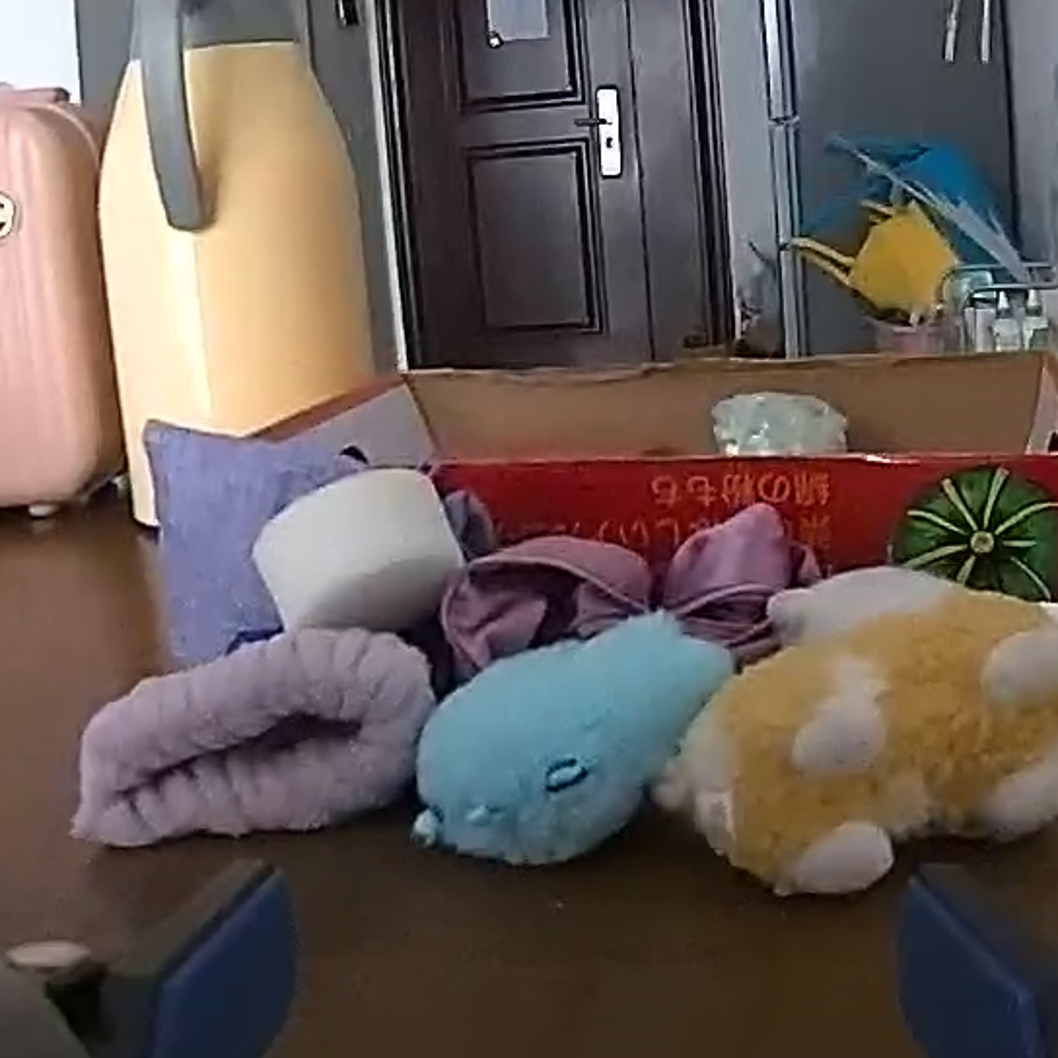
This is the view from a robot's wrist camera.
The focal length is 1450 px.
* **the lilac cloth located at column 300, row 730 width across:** 5.1 centimetres.
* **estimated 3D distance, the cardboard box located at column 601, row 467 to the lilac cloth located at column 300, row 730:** 14.6 centimetres.
